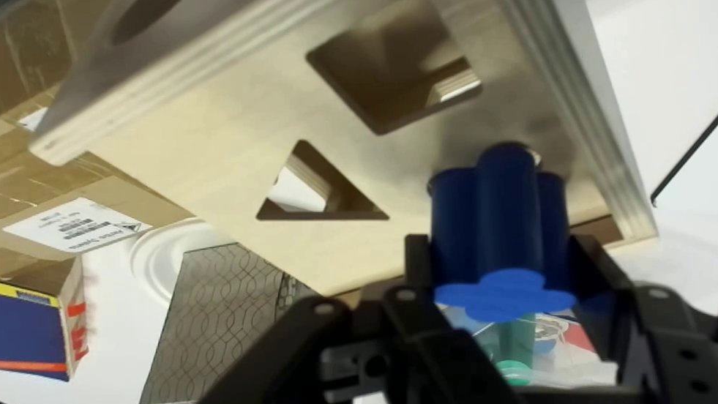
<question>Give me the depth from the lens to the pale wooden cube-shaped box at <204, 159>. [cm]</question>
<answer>16.8</answer>
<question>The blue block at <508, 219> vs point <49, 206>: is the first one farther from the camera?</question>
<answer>no</answer>
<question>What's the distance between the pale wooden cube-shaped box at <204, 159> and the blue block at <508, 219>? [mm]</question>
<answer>92</answer>
